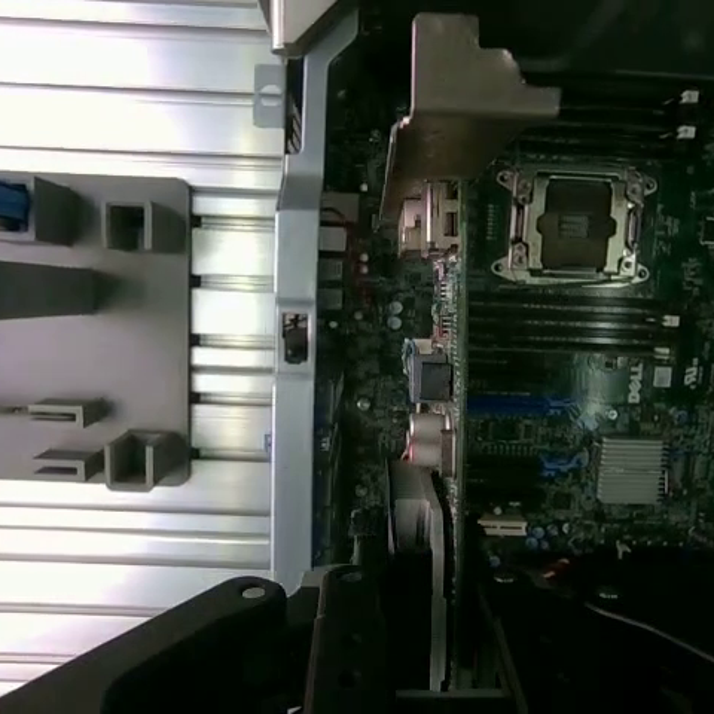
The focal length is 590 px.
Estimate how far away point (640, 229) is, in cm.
37.1
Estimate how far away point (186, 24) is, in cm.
37.1
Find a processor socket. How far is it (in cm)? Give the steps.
Position in the image: (574, 216)
Edges: (573, 282), (575, 166)
Size in the image = √((575 − 573)² + (282 − 166)²) = 116 px
True size ≈ 7.3 cm
Depth = focal length × true size / size in the image = 590 × 7.3 / 116 = 37.1 cm
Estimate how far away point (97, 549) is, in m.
0.416
